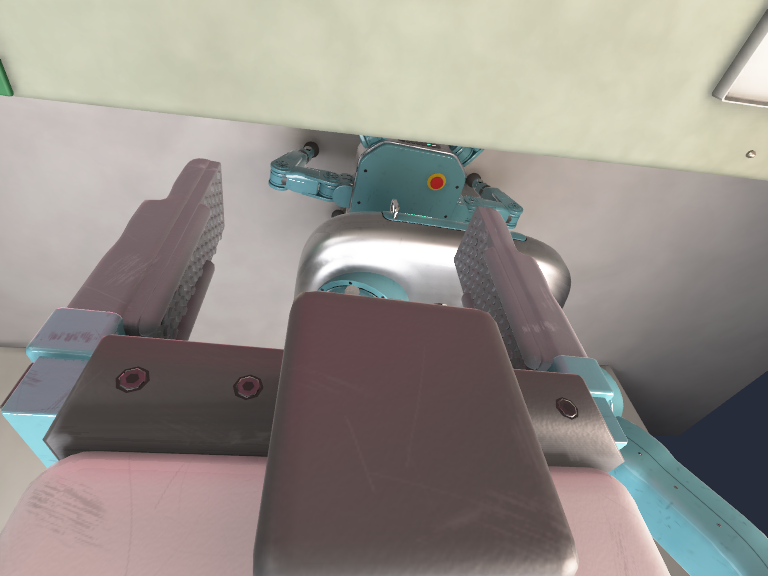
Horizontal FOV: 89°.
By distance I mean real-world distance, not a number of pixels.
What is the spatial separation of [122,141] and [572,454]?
1.41 metres

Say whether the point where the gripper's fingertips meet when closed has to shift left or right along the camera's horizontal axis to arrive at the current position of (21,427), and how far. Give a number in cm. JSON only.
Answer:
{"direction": "left", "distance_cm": 5.0}

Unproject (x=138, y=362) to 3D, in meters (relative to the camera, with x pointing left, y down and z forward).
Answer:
(0.041, 0.012, 0.065)

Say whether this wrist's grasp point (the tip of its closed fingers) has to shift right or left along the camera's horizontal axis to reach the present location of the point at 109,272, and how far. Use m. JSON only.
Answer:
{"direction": "left", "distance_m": 0.049}

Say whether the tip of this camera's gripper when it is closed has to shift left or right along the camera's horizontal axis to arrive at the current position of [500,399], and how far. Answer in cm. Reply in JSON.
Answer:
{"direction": "right", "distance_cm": 2.8}

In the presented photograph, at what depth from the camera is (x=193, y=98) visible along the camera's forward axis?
0.43m

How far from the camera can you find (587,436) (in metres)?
0.07

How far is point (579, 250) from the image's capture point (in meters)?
1.54

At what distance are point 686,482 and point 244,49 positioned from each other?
71.2cm

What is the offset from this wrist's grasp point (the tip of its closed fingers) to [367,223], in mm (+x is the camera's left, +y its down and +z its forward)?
(12, -71, 450)

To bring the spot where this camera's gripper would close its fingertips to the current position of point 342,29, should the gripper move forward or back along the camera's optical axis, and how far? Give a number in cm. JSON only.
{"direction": "forward", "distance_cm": 24.3}

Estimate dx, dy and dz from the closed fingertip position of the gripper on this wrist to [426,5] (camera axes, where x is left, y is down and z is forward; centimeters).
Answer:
(-5.5, -25.0, 23.4)

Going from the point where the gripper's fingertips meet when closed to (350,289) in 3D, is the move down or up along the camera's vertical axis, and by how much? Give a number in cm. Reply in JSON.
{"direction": "down", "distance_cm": 2.9}

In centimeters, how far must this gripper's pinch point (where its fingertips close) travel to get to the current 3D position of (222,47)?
36.2

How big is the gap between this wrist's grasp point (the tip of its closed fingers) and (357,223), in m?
0.46

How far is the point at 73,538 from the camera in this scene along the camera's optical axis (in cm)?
4.7

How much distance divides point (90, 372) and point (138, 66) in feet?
1.55

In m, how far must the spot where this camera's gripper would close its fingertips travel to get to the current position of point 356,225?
0.45

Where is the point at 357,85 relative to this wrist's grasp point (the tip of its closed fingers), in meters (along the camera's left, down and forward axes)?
(0.016, -0.195, 0.280)

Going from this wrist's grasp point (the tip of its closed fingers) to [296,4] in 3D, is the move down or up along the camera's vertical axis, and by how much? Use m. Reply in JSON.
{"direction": "up", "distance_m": 0.246}
